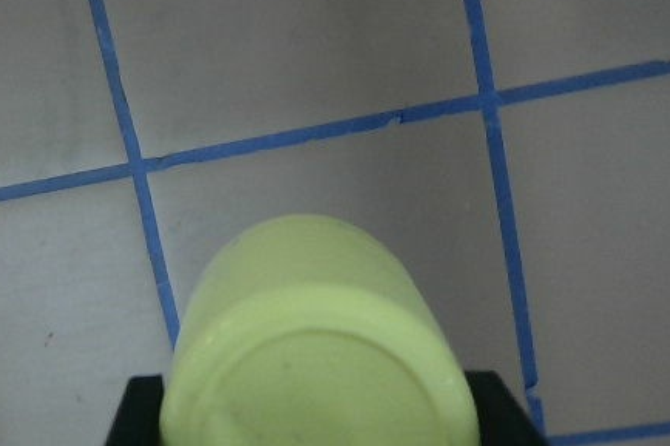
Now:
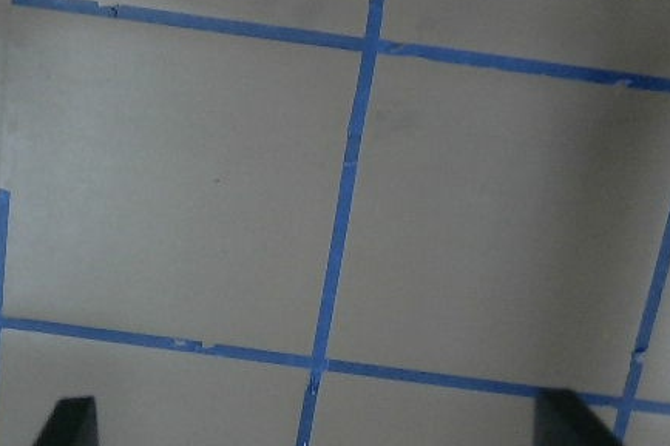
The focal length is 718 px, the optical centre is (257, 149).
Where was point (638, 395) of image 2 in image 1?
[555, 434]
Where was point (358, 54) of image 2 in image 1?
[130, 179]
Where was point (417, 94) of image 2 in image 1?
[199, 199]
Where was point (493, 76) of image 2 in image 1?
[264, 158]
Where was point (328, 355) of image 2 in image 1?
out of view
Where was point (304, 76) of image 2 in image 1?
[90, 215]
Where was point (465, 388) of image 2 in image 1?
out of view
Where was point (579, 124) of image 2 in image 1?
[369, 176]
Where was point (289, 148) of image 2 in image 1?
[103, 287]
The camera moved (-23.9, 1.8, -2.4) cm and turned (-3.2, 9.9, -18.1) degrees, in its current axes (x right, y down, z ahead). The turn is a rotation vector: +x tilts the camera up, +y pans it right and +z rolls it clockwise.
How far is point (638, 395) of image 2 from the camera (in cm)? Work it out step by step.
In image 1: (555, 434)
Lens distortion: small
Without the rotation = (555, 434) rotated by (3.2, -9.9, 18.1) degrees = (327, 432)
Shift in x = 327 - 638 = -311 px
Pixels from centre = 327 - 257 = 70 px
Depth = (focal length × move right - pixels from centre × move ahead) / shift = (718 × (-23.9) - 70 × (-2.4)) / (-311) = (-17160.2 - (-168)) / (-311) = -16992.2 / (-311) = 54.6 cm
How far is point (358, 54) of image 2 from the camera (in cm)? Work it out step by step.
In image 1: (130, 179)
Lens distortion: small
Without the rotation = (130, 179) rotated by (3.2, -9.9, 18.1) degrees = (2, 77)
Shift in x = 2 - 358 = -356 px
Pixels from centre = 2 - 257 = -255 px
Depth = (focal length × move right - pixels from centre × move ahead) / shift = (718 × (-23.9) - (-255) × (-2.4)) / (-356) = (-17160.2 - 612) / (-356) = -17772.2 / (-356) = 49.9 cm
